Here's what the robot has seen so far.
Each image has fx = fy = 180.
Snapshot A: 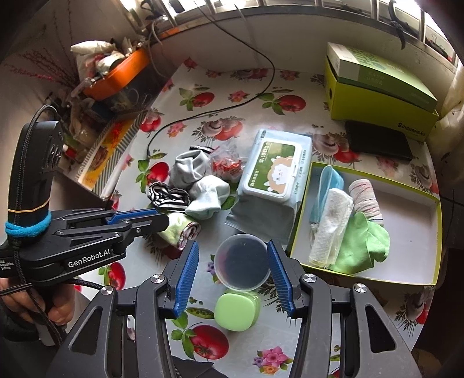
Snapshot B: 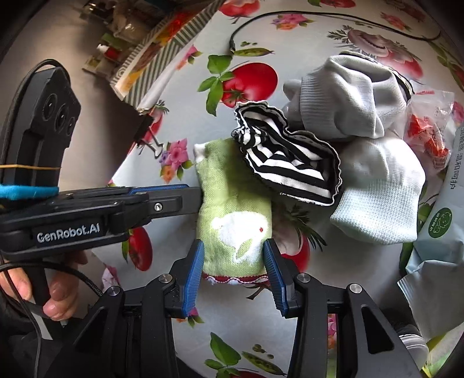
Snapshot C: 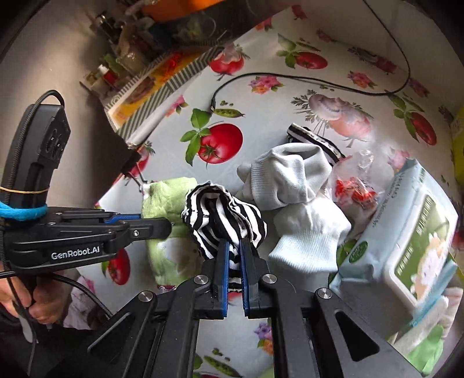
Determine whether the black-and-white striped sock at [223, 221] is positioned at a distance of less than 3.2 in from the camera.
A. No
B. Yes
A. No
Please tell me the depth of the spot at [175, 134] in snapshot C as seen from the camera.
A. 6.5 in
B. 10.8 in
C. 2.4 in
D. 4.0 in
B. 10.8 in
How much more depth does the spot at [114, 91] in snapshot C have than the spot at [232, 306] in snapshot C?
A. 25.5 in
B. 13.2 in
B. 13.2 in
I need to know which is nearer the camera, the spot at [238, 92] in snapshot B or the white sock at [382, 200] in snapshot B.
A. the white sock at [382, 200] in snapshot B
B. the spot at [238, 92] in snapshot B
A. the white sock at [382, 200] in snapshot B
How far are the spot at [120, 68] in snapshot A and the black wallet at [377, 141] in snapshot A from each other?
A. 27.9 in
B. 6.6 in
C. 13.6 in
A. 27.9 in
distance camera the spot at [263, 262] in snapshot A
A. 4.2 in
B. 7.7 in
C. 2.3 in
B. 7.7 in
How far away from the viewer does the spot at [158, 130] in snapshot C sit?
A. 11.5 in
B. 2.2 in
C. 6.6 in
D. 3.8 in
A. 11.5 in
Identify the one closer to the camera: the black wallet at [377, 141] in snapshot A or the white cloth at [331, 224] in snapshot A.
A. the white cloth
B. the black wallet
A. the white cloth
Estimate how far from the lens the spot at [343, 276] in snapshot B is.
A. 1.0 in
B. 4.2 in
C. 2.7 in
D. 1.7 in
B. 4.2 in
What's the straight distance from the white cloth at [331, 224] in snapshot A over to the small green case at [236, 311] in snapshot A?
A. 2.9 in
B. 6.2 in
B. 6.2 in
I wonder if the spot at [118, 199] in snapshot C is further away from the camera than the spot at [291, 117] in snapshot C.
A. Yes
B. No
A. Yes
